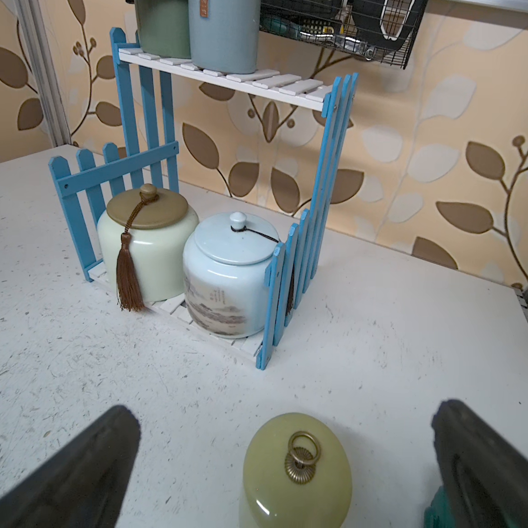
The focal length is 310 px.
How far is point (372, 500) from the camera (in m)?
0.29
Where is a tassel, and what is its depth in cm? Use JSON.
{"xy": [126, 274], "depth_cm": 36.6}
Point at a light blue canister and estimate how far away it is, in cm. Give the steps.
Location: (223, 3)
Edges: (189, 27), (258, 27)
Size in the image = 258 - 189 = 69 px
Actual size: about 7.5 cm
Distance = focal length * actual size / size in the image = 310 * 7.5 / 69 = 33.7 cm
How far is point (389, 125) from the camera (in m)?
0.56
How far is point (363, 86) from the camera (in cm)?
55.0
